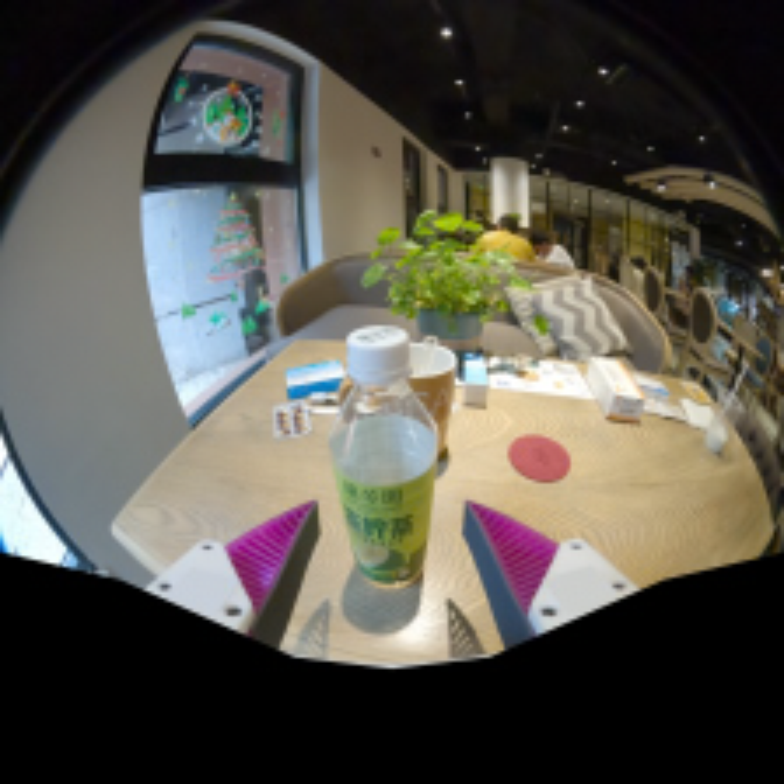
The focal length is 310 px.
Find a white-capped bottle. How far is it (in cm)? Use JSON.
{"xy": [386, 463], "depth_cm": 15.2}
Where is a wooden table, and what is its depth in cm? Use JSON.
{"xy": [211, 491], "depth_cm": 31.6}
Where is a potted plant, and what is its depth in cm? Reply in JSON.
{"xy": [446, 274], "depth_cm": 49.1}
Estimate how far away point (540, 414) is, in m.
0.449
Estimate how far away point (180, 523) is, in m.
0.265
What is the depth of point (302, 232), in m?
1.662
